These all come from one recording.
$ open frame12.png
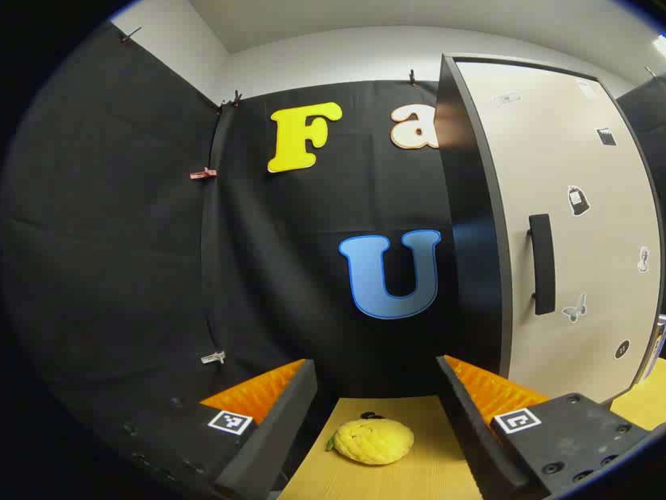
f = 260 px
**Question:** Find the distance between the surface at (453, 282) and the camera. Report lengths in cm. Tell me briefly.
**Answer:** Somewhere near 73.8 centimetres.

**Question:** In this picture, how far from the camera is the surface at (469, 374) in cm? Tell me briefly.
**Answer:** Its depth is about 10.9 centimetres.

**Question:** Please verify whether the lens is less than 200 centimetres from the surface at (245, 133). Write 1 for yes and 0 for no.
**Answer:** 1

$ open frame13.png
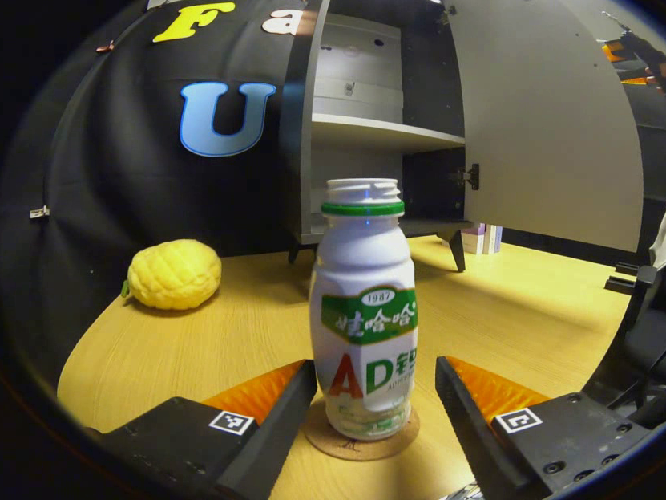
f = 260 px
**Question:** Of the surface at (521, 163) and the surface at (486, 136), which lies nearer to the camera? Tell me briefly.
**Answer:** The surface at (521, 163), by the look of it.

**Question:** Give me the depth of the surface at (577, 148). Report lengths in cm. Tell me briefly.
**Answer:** Somewhere near 22.9 centimetres.

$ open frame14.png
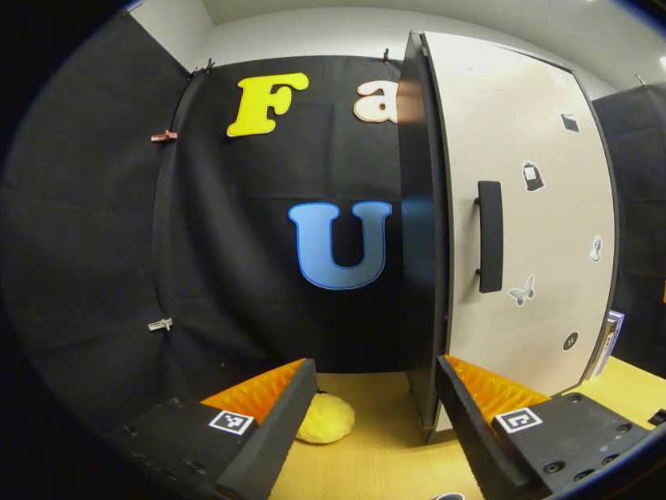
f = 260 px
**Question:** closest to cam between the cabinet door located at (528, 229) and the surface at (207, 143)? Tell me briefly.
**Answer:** Going with the cabinet door located at (528, 229).

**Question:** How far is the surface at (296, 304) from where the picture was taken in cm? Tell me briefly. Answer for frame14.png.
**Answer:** About 81.3 centimetres from the camera.

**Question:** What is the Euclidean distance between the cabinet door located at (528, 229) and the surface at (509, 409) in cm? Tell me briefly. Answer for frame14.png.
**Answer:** approx 31.4 centimetres

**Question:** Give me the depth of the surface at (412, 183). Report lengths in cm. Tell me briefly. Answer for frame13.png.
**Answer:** It's 65.8 centimetres away.

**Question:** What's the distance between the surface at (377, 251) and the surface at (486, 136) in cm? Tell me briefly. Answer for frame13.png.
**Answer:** ~48.2 centimetres

